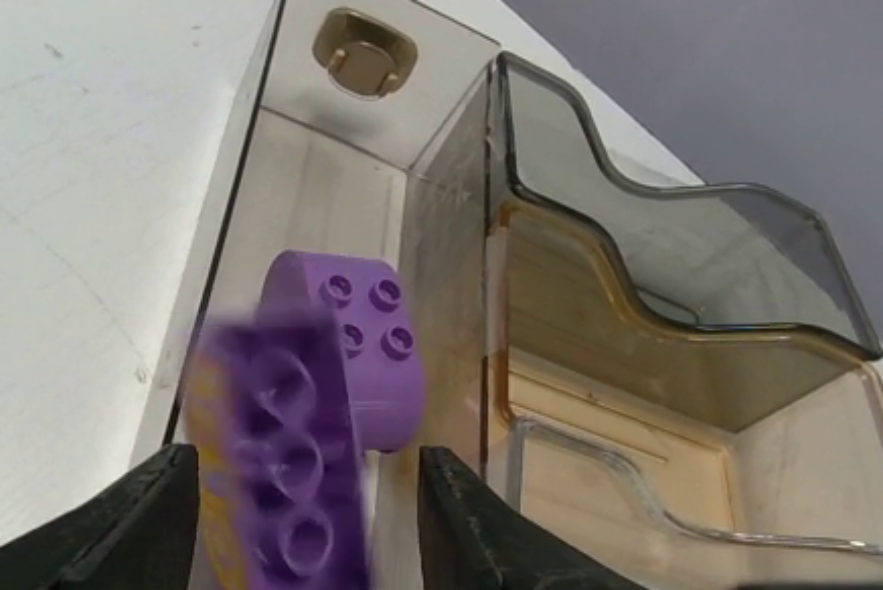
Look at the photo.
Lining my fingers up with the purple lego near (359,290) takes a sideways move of 12mm right.
